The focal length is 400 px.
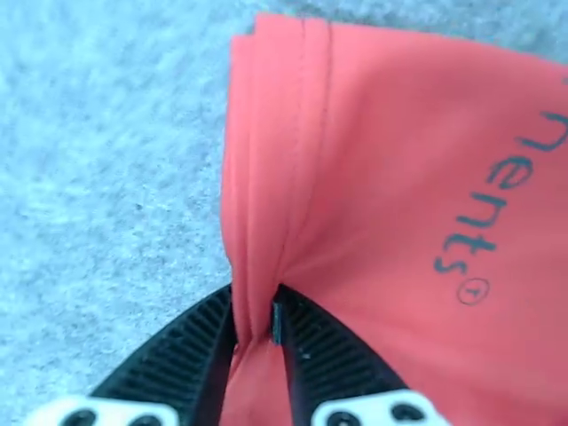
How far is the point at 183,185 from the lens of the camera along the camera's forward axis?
0.12 m

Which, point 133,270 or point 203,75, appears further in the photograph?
point 133,270

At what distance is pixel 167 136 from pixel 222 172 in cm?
1.8

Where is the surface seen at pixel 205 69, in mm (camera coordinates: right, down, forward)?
(-18, -36, 106)

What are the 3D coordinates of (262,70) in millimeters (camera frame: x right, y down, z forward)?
(-3, -35, 102)

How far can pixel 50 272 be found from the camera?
0.14 meters

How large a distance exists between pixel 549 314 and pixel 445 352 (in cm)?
3.4

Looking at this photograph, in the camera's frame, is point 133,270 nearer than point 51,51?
No

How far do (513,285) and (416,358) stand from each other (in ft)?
0.12

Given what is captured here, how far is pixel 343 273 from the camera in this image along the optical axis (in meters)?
0.13

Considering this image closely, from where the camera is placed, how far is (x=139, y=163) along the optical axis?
0.12 meters

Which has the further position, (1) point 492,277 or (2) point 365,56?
(1) point 492,277

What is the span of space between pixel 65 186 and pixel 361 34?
0.09 m

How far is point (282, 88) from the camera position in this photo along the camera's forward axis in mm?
103

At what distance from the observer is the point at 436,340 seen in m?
0.13

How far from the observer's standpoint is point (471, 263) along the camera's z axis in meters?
0.13

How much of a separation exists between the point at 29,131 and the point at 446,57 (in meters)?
0.11

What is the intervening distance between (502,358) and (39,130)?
0.512 ft

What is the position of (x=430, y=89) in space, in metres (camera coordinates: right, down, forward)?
(0.040, -0.031, 0.104)

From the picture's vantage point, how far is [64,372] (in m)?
0.16

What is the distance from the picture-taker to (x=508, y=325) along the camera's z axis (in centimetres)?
12.8
